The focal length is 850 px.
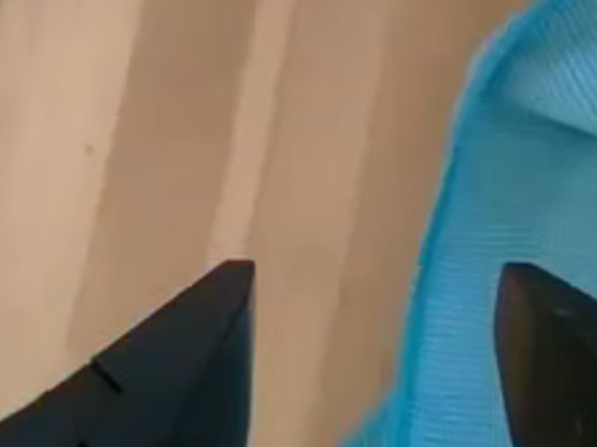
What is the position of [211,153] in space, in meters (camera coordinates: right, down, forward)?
(-0.026, -0.021, 0.258)

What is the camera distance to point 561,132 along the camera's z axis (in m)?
0.20

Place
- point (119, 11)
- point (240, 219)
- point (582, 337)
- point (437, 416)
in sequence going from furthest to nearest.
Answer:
point (119, 11) → point (240, 219) → point (437, 416) → point (582, 337)

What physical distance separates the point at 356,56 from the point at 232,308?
0.16m

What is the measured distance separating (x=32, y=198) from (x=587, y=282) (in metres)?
0.19

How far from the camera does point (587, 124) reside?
19.2 centimetres

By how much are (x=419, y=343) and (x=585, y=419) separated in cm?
13.7

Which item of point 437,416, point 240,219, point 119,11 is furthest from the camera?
point 119,11

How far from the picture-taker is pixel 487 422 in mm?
205

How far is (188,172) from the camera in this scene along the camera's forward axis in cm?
26.1

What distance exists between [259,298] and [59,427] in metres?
0.03

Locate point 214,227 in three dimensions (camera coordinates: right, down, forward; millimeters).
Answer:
(-25, 1, 253)

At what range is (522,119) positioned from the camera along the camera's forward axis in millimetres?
206

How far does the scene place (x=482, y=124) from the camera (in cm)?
21.0

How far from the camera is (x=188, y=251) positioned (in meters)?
0.26

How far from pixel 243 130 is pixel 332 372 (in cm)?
7.6

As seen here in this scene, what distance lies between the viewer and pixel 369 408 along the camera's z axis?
221 millimetres

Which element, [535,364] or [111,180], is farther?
[111,180]

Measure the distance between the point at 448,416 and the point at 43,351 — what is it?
13.8cm

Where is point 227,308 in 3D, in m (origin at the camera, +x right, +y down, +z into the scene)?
(-0.007, 0.009, 0.090)

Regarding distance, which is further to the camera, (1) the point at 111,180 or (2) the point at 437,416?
(1) the point at 111,180

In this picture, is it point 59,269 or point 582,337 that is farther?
point 59,269

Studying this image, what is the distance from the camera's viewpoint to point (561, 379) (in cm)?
8.2
